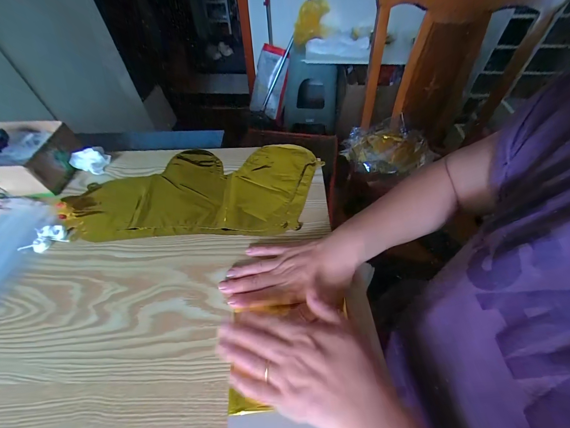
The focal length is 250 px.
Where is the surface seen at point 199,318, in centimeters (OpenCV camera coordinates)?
(-10.4, 12.7, 30.2)

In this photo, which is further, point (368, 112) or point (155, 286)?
point (368, 112)

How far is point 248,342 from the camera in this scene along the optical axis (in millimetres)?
241

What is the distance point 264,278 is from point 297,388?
127 mm

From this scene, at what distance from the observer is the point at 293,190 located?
17.24 inches

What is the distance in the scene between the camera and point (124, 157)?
19.94 inches

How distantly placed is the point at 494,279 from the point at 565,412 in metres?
0.08

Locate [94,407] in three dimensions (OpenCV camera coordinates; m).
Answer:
(-0.192, 0.195, 0.251)

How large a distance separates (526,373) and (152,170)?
21.71 inches

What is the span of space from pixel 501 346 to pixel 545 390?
29 mm

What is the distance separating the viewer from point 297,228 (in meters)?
0.38

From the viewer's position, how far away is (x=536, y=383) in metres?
0.15

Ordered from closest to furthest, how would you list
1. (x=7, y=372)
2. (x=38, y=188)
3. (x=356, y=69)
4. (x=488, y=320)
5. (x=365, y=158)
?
(x=488, y=320), (x=7, y=372), (x=38, y=188), (x=365, y=158), (x=356, y=69)

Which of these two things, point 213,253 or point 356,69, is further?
point 356,69

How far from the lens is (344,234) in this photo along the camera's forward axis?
0.31 meters

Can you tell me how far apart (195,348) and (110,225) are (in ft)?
0.82

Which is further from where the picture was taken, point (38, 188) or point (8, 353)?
point (38, 188)

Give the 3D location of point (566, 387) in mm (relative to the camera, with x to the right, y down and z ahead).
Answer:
(159, 98, 140)

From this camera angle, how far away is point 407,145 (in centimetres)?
85.3

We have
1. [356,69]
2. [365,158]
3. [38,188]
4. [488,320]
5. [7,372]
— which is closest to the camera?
[488,320]

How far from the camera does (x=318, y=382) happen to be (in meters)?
0.20

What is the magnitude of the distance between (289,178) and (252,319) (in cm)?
26.8

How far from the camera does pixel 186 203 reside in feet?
1.39
